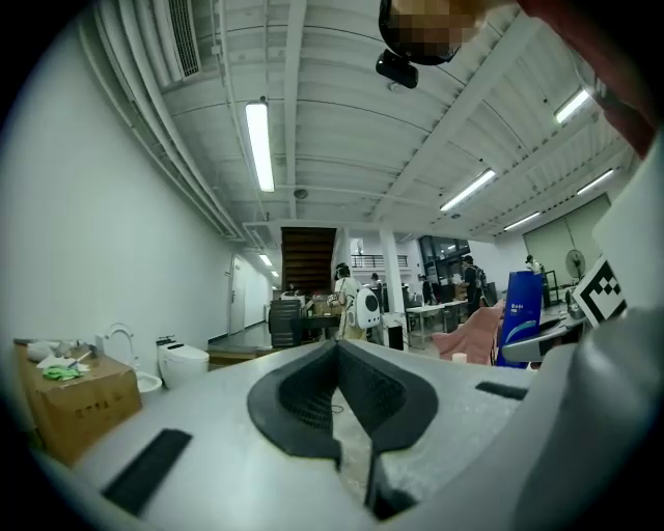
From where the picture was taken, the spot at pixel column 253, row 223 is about 2.8 m away.
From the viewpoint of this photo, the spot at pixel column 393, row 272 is 3.2 m away.
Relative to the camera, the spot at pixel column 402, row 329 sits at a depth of 2.4 m.
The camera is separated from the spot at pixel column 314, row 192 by 2.6 m.
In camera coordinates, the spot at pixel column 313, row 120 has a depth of 1.4 m.
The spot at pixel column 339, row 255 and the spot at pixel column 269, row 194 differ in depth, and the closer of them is the spot at pixel column 269, row 194.
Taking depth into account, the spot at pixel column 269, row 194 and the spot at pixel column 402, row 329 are 3.3 m apart.
